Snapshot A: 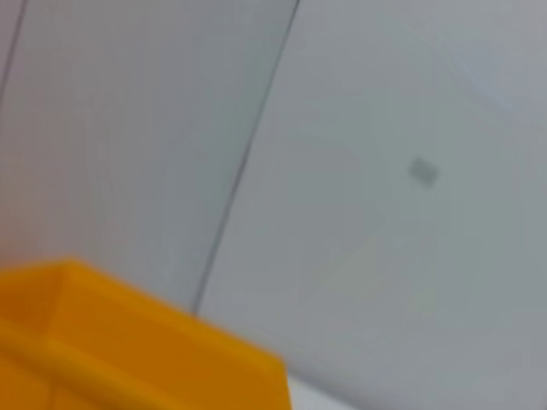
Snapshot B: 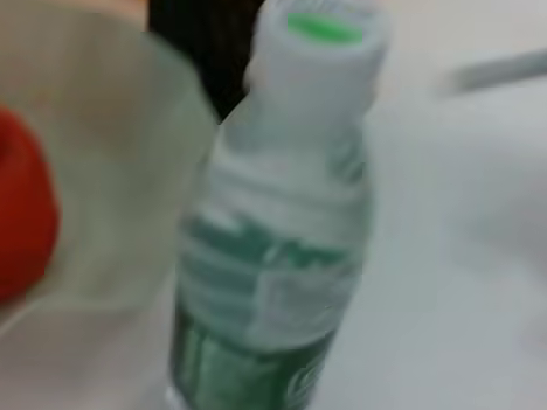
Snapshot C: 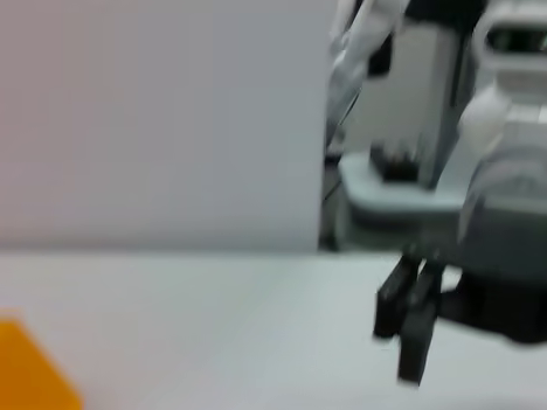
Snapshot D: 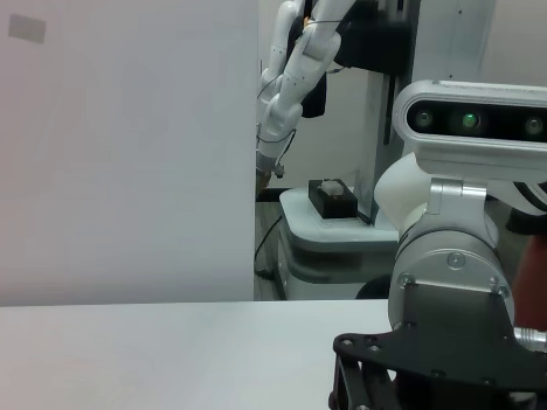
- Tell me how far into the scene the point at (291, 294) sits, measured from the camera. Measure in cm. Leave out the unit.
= 213.4
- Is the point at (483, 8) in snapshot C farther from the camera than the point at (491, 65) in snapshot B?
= Yep
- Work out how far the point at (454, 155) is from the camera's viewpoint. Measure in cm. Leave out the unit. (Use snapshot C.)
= 204.0
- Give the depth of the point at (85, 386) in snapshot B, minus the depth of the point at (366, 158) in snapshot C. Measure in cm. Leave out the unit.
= -204.8
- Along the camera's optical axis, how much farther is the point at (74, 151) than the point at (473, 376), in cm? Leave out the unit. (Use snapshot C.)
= 15.3
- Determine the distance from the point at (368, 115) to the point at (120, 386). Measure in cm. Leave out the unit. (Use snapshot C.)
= 228.5
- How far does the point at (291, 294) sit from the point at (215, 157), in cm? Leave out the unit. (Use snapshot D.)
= 147.3
